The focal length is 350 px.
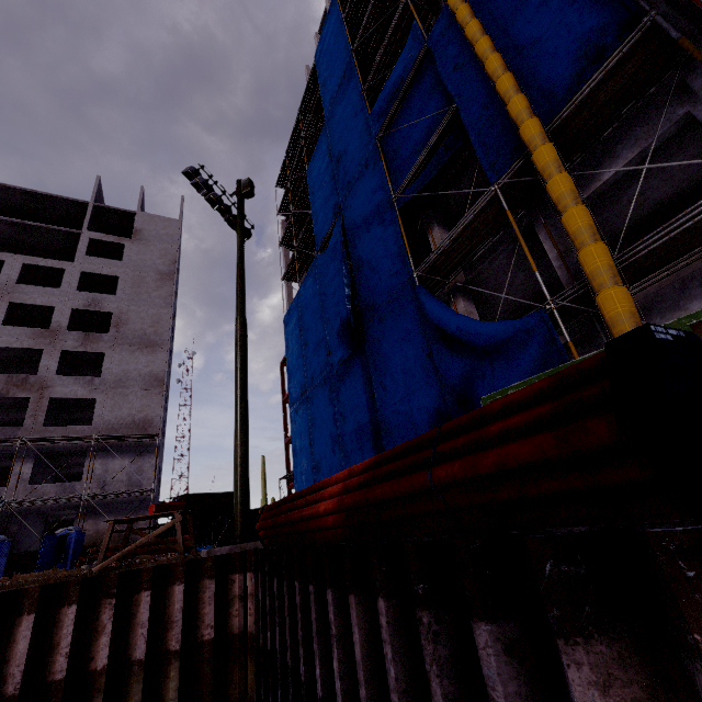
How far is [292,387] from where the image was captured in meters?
25.3

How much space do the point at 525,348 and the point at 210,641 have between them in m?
8.55

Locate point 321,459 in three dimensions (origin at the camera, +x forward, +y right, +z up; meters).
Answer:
(19.41, -1.61, -5.97)

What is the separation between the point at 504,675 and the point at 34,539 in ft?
123

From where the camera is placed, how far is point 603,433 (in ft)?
4.68

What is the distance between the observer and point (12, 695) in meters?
4.79

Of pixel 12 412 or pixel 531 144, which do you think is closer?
pixel 531 144

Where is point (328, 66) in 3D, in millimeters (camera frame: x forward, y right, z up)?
(23375, -1497, 18956)

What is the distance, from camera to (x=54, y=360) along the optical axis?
27.5m

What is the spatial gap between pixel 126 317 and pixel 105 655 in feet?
104

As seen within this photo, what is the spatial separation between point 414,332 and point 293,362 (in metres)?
14.5

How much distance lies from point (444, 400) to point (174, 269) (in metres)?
33.6

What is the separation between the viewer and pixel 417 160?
1337 cm

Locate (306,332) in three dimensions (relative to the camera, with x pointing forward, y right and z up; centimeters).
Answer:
(2338, -296, 121)

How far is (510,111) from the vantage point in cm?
870

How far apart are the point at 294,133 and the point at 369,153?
18650 millimetres

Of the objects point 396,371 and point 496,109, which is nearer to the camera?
point 496,109

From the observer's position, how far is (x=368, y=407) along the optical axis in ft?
50.0

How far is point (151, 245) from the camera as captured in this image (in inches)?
1405

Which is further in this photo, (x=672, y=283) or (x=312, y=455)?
(x=312, y=455)

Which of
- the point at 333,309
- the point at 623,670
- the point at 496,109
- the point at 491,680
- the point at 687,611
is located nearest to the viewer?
the point at 687,611

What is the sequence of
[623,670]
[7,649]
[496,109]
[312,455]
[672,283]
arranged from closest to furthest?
[623,670] → [7,649] → [672,283] → [496,109] → [312,455]

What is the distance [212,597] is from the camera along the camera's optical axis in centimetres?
617
